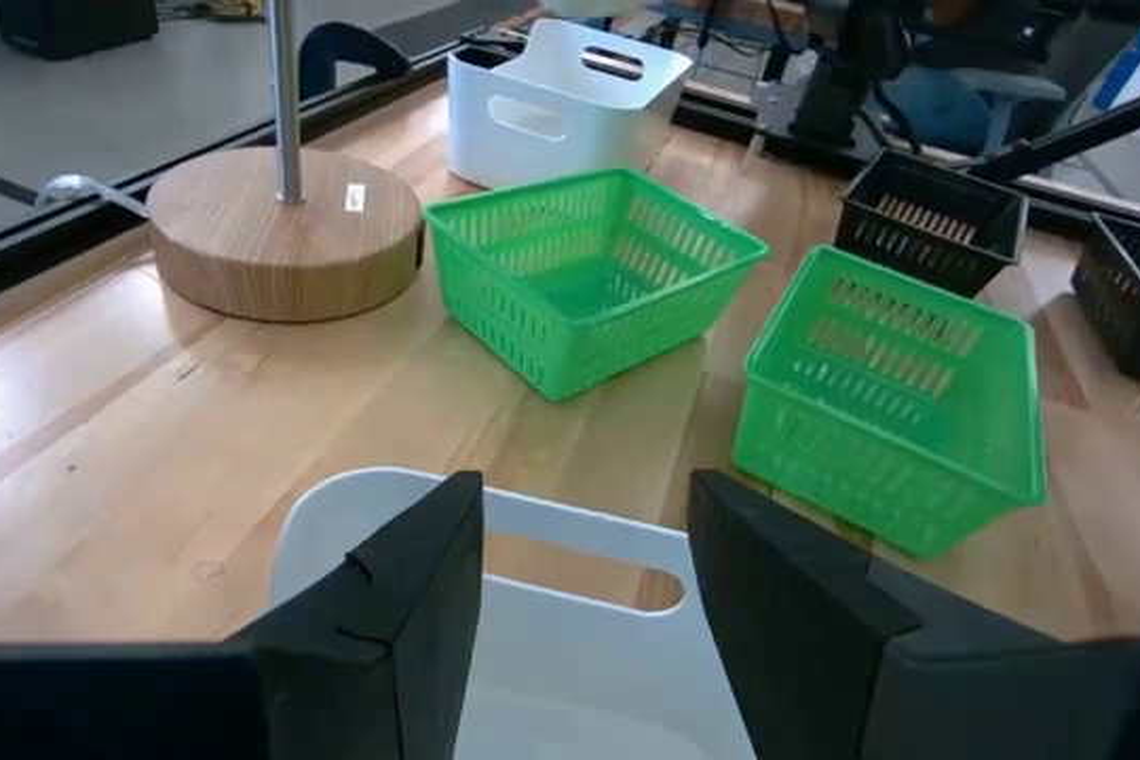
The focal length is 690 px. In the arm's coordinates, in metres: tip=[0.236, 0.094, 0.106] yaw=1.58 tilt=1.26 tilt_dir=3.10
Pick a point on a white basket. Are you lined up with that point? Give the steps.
White basket: at (600, 685)
Spot straight below the gripper: below the image
Error right in the image ≈ 0.029 m
Error up in the image ≈ 0.033 m
Image right, in the arm's axes = (cos(yaw), sin(yaw)) = (cos(1.58), sin(1.58)) = (-0.009, 1.000)
Image up, in the arm's axes = (-sin(yaw), cos(yaw)) = (-1.000, -0.009)
Move = error right * image right + error up * image up = 0.029 * (-0.009, 1.000) + 0.033 * (-1.000, -0.009) = (-0.033, 0.029) m
Goal = tip + move = (0.236, 0.094) + (-0.033, 0.029) = (0.203, 0.123) m
Length of the move = sqrt((-0.033)^2 + 0.029^2) = 0.044 m
Lined up (within 0.02 m)? 0.044 >= 0.02, so no
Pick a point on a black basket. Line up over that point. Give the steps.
Black basket: at (934, 235)
Spot straight below the gripper: below the image
Error right in the image ≈ 0.261 m
Error up in the image ≈ 0.331 m
Image right, in the arm's axes = (cos(yaw), sin(yaw)) = (cos(1.58), sin(1.58)) = (-0.009, 1.000)
Image up, in the arm's axes = (-sin(yaw), cos(yaw)) = (-1.000, -0.009)
Move = error right * image right + error up * image up = 0.261 * (-0.009, 1.000) + 0.331 * (-1.000, -0.009) = (-0.333, 0.258) m
Goal = tip + move = (0.236, 0.094) + (-0.333, 0.258) = (-0.097, 0.352) m
Length of the move = sqrt((-0.333)^2 + 0.258^2) = 0.421 m
Lined up before moving (within 0.02 m)? 0.421 >= 0.02, so no
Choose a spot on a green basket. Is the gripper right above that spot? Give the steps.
Green basket: at (592, 267)
Spot straight below the gripper: below the image
Error right in the image ≈ 0.045 m
Error up in the image ≈ 0.311 m
Image right, in the arm's axes = (cos(yaw), sin(yaw)) = (cos(1.58), sin(1.58)) = (-0.009, 1.000)
Image up, in the arm's axes = (-sin(yaw), cos(yaw)) = (-1.000, -0.009)
Move = error right * image right + error up * image up = 0.045 * (-0.009, 1.000) + 0.311 * (-1.000, -0.009) = (-0.311, 0.042) m
Goal = tip + move = (0.236, 0.094) + (-0.311, 0.042) = (-0.075, 0.136) m
Length of the move = sqrt((-0.311)^2 + 0.042^2) = 0.314 m
Lined up (within 0.02 m)? 0.314 >= 0.02, so no
